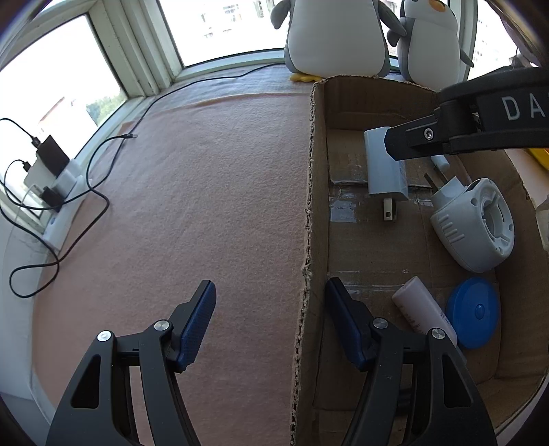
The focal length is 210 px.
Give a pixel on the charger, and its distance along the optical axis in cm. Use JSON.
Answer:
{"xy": [384, 172], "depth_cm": 11.9}

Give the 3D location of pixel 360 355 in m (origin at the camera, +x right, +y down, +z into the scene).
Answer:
(0.033, 0.046, 0.062)

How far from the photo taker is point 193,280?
0.145m

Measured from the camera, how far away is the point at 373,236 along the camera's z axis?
0.136 metres

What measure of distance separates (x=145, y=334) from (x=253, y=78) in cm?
40.8

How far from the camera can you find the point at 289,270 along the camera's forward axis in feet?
0.454

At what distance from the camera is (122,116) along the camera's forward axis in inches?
13.26

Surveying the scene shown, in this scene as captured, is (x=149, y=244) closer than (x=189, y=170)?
Yes

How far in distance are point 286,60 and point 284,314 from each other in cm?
37.5

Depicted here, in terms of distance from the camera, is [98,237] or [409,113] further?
[98,237]

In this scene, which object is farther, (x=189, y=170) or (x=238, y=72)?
(x=238, y=72)

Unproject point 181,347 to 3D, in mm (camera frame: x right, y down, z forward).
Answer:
(-34, 45, 65)

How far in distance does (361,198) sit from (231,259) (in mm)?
108

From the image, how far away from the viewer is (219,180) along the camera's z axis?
0.190 metres

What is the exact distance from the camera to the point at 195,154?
21.7 cm

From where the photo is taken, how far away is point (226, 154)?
0.680 feet

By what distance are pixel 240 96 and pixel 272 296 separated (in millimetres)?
285

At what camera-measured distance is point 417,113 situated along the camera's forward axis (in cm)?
15.5

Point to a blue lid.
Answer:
(475, 312)
